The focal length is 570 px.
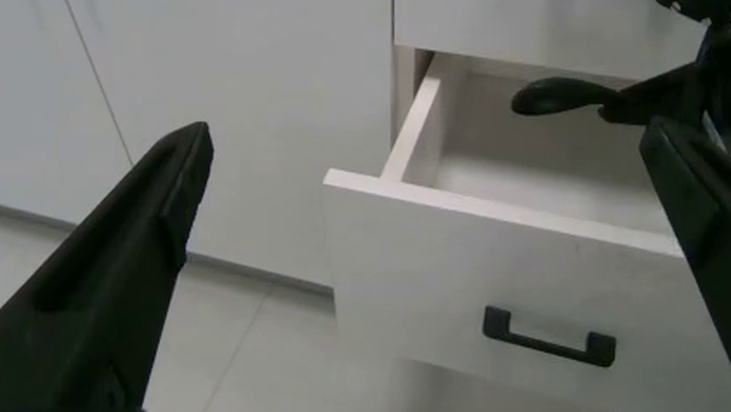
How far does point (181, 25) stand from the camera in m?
0.610

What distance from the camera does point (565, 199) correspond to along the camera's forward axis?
0.634 m

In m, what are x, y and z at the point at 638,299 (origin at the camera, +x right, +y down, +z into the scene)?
(0.194, 0.067, 0.401)

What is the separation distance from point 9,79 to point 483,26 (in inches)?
24.41

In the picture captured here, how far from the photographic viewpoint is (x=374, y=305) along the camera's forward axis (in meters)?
0.504

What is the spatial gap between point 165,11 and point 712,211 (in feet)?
1.996

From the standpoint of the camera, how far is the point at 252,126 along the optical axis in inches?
26.67

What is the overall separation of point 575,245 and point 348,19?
30.5 centimetres

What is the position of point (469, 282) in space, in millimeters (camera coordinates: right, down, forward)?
(81, 59, 443)

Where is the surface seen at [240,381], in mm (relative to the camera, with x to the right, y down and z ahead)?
(-183, 258, 865)

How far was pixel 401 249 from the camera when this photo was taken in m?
0.443

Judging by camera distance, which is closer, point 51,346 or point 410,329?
point 51,346

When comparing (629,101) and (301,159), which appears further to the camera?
(301,159)

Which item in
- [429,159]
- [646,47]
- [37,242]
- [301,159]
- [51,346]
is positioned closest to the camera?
[51,346]

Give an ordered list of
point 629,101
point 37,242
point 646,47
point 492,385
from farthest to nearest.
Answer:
point 37,242 > point 492,385 > point 646,47 > point 629,101

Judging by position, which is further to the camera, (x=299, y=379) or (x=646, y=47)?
(x=299, y=379)

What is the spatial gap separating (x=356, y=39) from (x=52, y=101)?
44.6 cm

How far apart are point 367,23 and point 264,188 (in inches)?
11.29

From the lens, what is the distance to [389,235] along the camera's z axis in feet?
1.431

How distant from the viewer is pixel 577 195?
0.637 m

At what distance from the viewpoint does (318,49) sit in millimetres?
578

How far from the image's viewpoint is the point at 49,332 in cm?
7.9

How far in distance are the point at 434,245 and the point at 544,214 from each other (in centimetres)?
8.4
